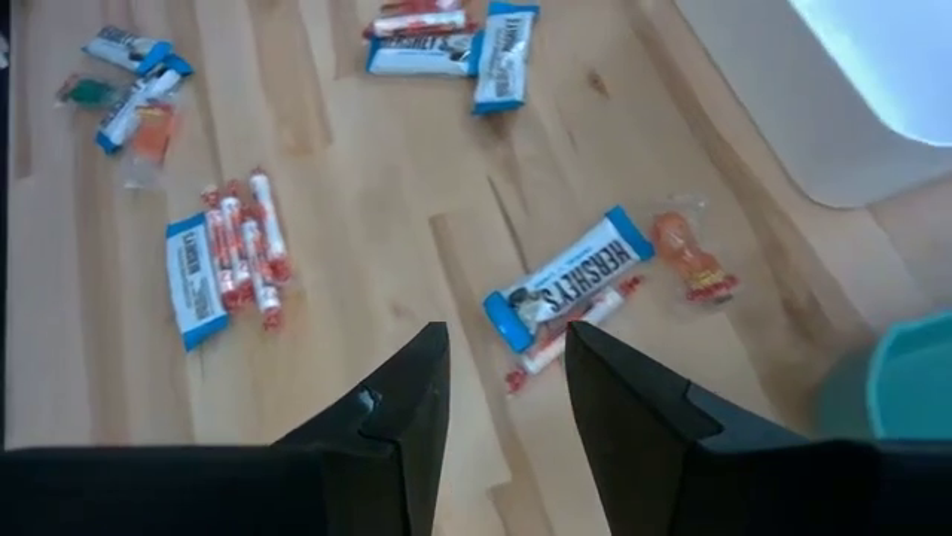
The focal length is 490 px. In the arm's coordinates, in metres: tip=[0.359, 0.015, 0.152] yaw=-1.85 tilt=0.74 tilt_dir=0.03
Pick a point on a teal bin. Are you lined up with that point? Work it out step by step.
Teal bin: at (903, 371)
Where the gripper would land if it went straight down: (574, 397)
Error right in the image ≈ 0.149 m
Error up in the image ≈ 0.009 m
Image right, in the arm's axes = (cos(yaw), sin(yaw)) = (cos(-1.85), sin(-1.85)) = (-0.276, -0.961)
Image up, in the arm's axes = (-sin(yaw), cos(yaw)) = (0.961, -0.276)
Move = error right × image right + error up × image up = 0.149 × (-0.276, -0.961) + 0.009 × (0.961, -0.276) = (-0.032, -0.146) m
New position = tip + move = (0.359, 0.015) + (-0.032, -0.146) = (0.327, -0.131) m
Distance to move = √((-0.032)² + (-0.146)²) = 0.149 m
Lined up (within 0.02 m)? 0.149 ≥ 0.02, so no
